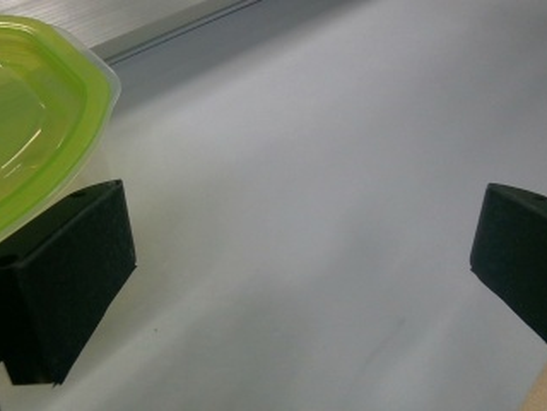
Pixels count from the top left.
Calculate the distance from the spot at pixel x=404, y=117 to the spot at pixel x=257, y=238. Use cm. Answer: ~11.0 centimetres.
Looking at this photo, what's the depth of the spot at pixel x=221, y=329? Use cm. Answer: ~13.4 centimetres.
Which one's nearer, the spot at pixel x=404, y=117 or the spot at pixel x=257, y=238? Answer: The spot at pixel x=257, y=238.
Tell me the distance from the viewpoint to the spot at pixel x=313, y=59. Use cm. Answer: ~22.6 centimetres.
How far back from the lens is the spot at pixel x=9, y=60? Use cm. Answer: ~18.1 centimetres.
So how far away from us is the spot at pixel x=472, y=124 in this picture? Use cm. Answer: ~20.1 centimetres.
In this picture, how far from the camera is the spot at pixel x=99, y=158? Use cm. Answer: ~17.6 centimetres.
